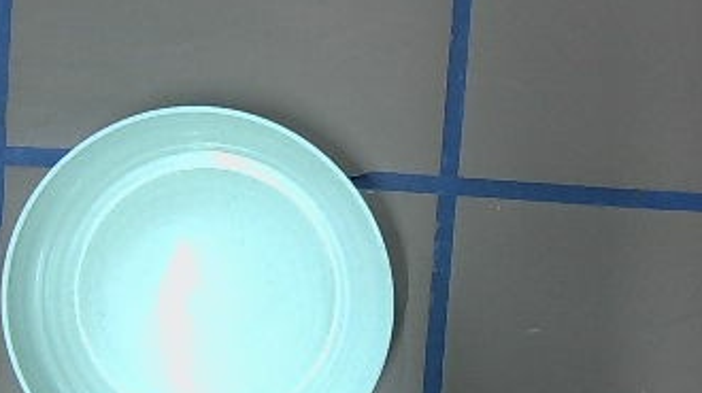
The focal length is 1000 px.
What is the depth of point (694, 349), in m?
0.529
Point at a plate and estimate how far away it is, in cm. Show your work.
Pixel: (196, 292)
Edge pixels: (20, 220), (377, 377)
Apparent span = sqrt((377 - 20)**2 + (377 - 220)**2) = 390 px
Actual span ~ 19.8 cm
Depth = focal length * actual span / apparent span = 1000 * 19.8 / 390 = 50.8 cm
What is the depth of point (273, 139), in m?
0.505
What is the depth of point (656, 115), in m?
0.524
